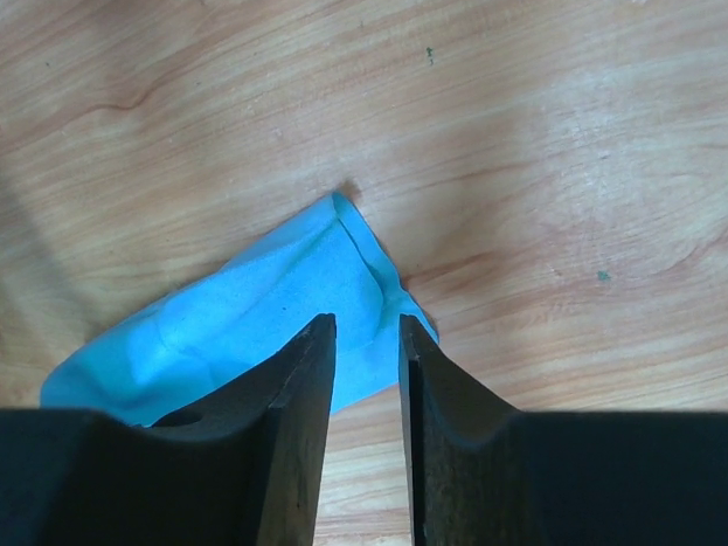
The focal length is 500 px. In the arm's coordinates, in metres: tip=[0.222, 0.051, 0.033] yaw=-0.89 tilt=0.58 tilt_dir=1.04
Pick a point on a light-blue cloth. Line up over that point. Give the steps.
Light-blue cloth: at (316, 270)
Where the gripper would land: (380, 303)
Error right in the image ≈ -0.021 m
Error up in the image ≈ 0.011 m
Image right, in the arm's axes = (cos(yaw), sin(yaw)) = (cos(-0.89), sin(-0.89)) = (0.629, -0.777)
Image up, in the arm's axes = (-sin(yaw), cos(yaw)) = (0.777, 0.629)
Move = error right * image right + error up * image up = -0.021 * (0.629, -0.777) + 0.011 * (0.777, 0.629) = (-0.005, 0.023) m
New position = tip + move = (0.222, 0.051) + (-0.005, 0.023) = (0.217, 0.074) m
Length of the move = sqrt((-0.005)^2 + 0.023^2) = 0.024 m
Lined up before moving (within 0.02 m)? 0.024 >= 0.02, so no
